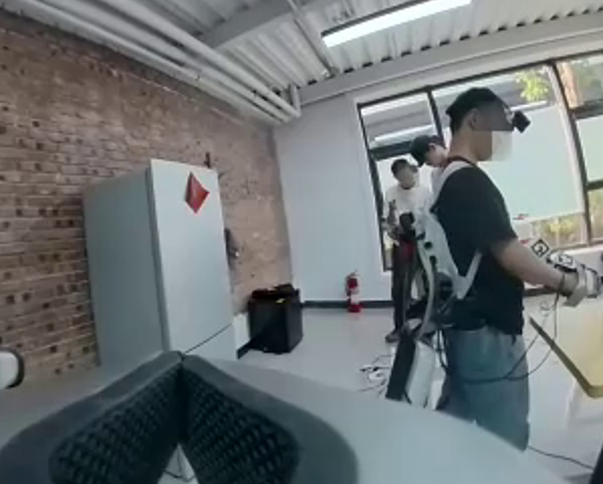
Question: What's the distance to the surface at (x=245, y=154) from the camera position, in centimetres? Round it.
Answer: Approximately 310 cm.

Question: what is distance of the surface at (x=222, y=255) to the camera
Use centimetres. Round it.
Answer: It's roughly 151 cm from the lens.

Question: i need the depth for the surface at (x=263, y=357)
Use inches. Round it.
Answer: 103 in.

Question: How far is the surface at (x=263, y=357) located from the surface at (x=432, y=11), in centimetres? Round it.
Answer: That's roughly 299 cm.

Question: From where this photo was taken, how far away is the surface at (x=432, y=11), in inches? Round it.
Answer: It's 75 in away.

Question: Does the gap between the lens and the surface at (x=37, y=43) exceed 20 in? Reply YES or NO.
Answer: YES.

